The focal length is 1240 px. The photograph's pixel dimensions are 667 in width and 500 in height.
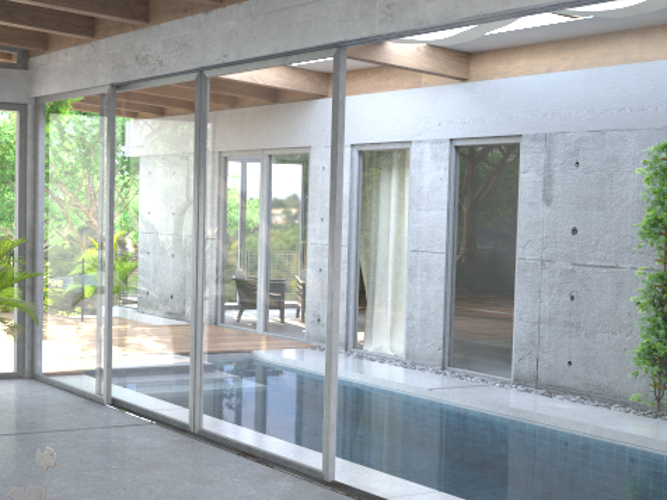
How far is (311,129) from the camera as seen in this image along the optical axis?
802 centimetres

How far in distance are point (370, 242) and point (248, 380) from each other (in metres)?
6.16

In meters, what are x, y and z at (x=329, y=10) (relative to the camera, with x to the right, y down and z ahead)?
(-0.03, -1.45, 7.60)

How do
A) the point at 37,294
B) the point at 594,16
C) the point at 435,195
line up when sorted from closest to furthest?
the point at 594,16, the point at 37,294, the point at 435,195

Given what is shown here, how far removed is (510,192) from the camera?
500 inches

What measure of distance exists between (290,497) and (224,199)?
249 cm

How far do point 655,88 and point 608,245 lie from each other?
1452 millimetres

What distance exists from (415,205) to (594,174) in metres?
2.66

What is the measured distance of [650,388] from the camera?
11.1 metres

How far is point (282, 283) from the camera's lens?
831 centimetres

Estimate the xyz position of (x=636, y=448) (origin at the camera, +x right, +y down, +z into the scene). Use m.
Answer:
(2.32, 1.53, 9.72)

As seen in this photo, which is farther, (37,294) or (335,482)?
(37,294)

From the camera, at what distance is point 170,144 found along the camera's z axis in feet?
31.8

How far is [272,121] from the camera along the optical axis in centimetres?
842

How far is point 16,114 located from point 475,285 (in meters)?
5.01

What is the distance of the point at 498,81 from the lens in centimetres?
1274

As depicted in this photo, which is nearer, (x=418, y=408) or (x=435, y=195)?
(x=418, y=408)

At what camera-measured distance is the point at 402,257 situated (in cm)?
1416

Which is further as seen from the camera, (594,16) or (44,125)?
(44,125)

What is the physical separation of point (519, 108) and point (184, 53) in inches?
173

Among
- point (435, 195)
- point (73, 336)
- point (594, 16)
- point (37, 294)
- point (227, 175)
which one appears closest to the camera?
point (227, 175)

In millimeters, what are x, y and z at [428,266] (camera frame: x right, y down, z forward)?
(1022, 186, 13664)

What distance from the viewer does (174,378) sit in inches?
380
